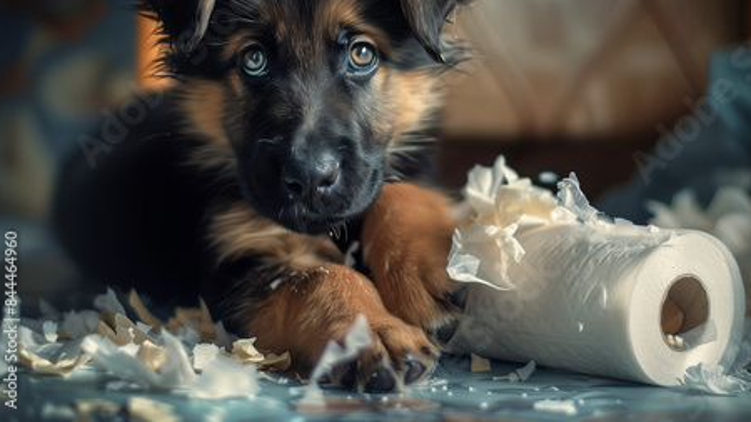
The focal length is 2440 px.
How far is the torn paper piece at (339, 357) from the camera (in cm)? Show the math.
Edges: (367, 320), (302, 402)
Real size ≈ 4.7 cm
Size in pixels = sqrt((367 - 302)^2 + (402 - 320)^2) = 105 px
Depth = focal length * real size / size in pixels = 2440 * 4.7 / 105 = 109.2 cm
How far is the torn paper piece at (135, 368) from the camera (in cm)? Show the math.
Edges: (83, 341), (195, 380)
Real size ≈ 5.3 cm
Size in pixels = sqrt((195 - 83)^2 + (380 - 341)^2) = 119 px
Depth = focal length * real size / size in pixels = 2440 * 5.3 / 119 = 108.7 cm
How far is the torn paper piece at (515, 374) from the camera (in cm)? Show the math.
Edges: (493, 380), (535, 362)
Real size ≈ 2.1 cm
Size in pixels = sqrt((535 - 493)^2 + (380 - 362)^2) = 46 px
Depth = focal length * real size / size in pixels = 2440 * 2.1 / 46 = 111.4 cm
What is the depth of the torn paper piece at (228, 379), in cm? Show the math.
Edges: (188, 389), (259, 389)
Real size ≈ 3.1 cm
Size in pixels = 259 - 188 = 71 px
Depth = focal length * real size / size in pixels = 2440 * 3.1 / 71 = 106.5 cm
